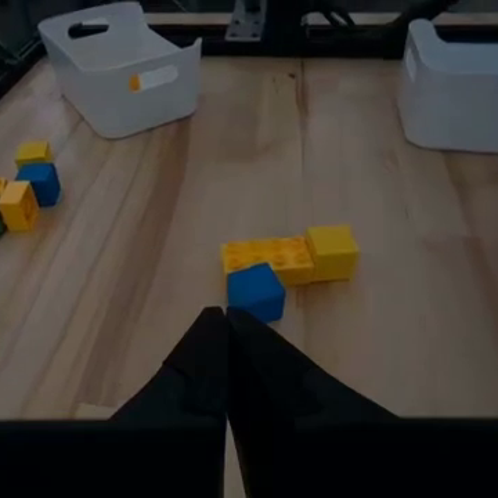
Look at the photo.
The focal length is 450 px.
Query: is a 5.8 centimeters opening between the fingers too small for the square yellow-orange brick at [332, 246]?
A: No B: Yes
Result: A
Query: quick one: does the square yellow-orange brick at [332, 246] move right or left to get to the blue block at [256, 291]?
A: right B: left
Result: B
